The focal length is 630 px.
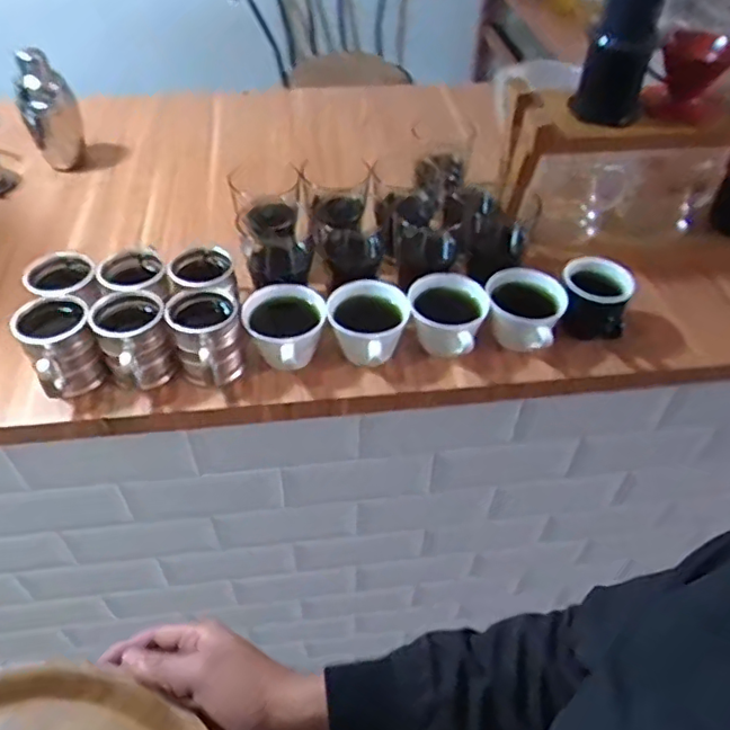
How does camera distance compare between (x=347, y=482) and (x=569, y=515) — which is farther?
(x=569, y=515)

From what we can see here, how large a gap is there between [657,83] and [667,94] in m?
0.02

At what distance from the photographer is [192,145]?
110.3cm

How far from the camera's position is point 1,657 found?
3.576 feet

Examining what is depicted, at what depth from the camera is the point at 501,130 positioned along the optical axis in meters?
0.94

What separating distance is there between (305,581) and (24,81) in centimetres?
88.8

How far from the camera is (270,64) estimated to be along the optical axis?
1.85 meters

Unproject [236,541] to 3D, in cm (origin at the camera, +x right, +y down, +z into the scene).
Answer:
(-18.6, 25.5, 91.3)

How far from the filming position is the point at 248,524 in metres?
0.89

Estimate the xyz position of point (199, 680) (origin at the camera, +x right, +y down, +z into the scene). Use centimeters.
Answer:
(-11.2, 21.4, 42.8)

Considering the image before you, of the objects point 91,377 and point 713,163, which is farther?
point 713,163

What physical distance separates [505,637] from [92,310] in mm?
503

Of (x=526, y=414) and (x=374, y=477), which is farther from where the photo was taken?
(x=374, y=477)

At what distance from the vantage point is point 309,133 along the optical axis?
1103mm

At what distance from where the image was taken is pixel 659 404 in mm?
804

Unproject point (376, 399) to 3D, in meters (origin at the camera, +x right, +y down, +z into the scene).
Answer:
(0.013, 0.039, 0.716)

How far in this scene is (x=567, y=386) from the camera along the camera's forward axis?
2.471 feet

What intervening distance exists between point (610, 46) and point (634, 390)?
1.299 feet

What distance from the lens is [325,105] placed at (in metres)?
1.15

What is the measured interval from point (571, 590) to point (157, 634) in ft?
2.78

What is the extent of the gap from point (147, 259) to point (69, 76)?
1705 millimetres

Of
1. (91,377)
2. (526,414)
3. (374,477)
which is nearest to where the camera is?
(91,377)

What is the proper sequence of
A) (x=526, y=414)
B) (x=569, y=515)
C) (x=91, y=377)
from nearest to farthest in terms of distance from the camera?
1. (x=91, y=377)
2. (x=526, y=414)
3. (x=569, y=515)
